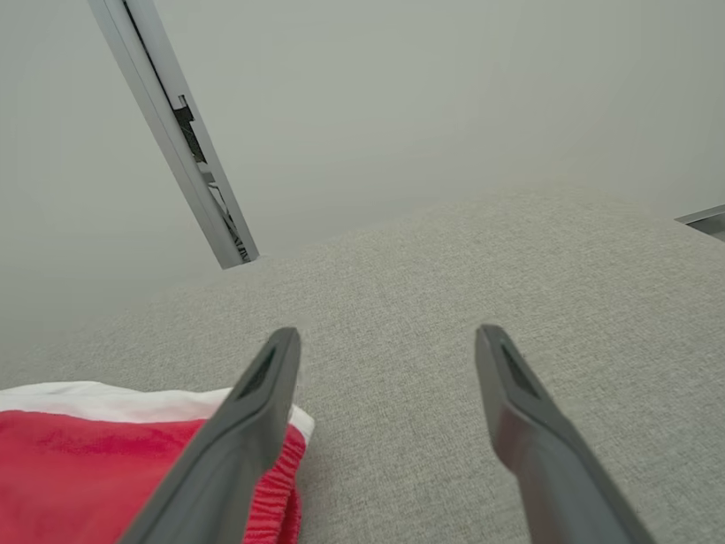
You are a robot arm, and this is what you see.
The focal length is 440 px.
**Question:** is pixel (402, 153) further away than 140 centimeters from cam
Answer in JSON.
**Answer:** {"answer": false}

**Question:** Report the depth value at the plain pale wall at (435, 53). Report lengths in centimeters. Answer in JSON.
**Answer:** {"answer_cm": 56.3}

**Question:** What is the depth value of pixel (408, 287) in centimeters? Answer in JSON.
**Answer:** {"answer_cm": 30.9}

**Question:** Depth of pixel (284, 128) from the viewer in centimeters? Answer in JSON.
**Answer:** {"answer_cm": 58.2}

**Question:** How far away does pixel (390, 185) sit from the point where this was shot in centimeters? Answer in JSON.
**Answer:** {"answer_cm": 65.0}

**Question:** Pixel (474, 38) is how far from the camera in centimeters? Answer in JSON.
**Answer:** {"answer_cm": 56.1}

**Question:** Can you tell if pixel (558, 376) is more than 40 centimeters away from the camera? Answer in JSON.
**Answer:** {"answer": false}

